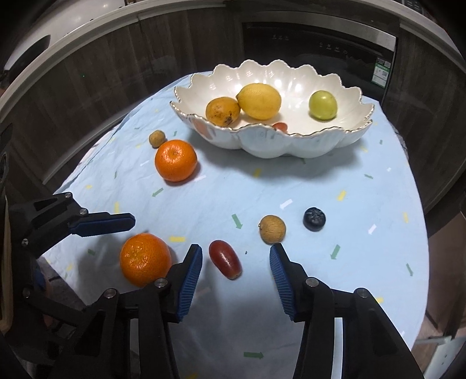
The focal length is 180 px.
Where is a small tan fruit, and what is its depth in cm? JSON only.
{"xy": [272, 228], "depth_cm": 13.7}
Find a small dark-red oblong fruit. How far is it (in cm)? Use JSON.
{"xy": [224, 257], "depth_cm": 13.0}
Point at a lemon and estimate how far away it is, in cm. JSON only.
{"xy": [259, 100], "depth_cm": 20.8}
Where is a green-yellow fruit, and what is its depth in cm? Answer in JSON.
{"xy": [322, 103], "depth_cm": 21.5}
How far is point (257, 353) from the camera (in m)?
0.10
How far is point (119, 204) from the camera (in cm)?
18.4
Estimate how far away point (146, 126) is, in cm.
28.1
